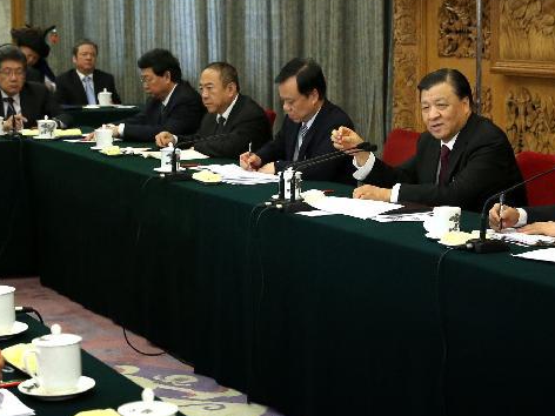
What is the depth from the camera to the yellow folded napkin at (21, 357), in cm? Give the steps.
Opposite edges: (2, 355), (34, 355)
Real size across the view ≈ 6.1 cm
Size in the image = 34 - 2 = 32 px
Focal length ≈ 1310 px
Distance from the camera = focal length * real size / size in the image = 1310 * 6.1 / 32 = 249.7 cm
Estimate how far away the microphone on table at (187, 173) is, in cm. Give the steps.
Opposite edges: (158, 166), (234, 159)
Real size across the view ≈ 28.9 cm
Size in the image = sqrt((234 - 158)^2 + (166 - 159)^2) = 76 px
Distance from the camera = focal length * real size / size in the image = 1310 * 28.9 / 76 = 498.1 cm
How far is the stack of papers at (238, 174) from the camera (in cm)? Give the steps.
Opposite edges: (208, 169), (277, 176)
Real size across the view ≈ 26.6 cm
Size in the image = sqrt((277 - 208)^2 + (176 - 169)^2) = 69 px
Distance from the camera = focal length * real size / size in the image = 1310 * 26.6 / 69 = 505.0 cm
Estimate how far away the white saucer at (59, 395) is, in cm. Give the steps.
Opposite edges: (17, 390), (95, 386)
Real size across the view ≈ 13.6 cm
Size in the image = sqrt((95 - 17)^2 + (390 - 386)^2) = 78 px
Distance from the camera = focal length * real size / size in the image = 1310 * 13.6 / 78 = 228.4 cm
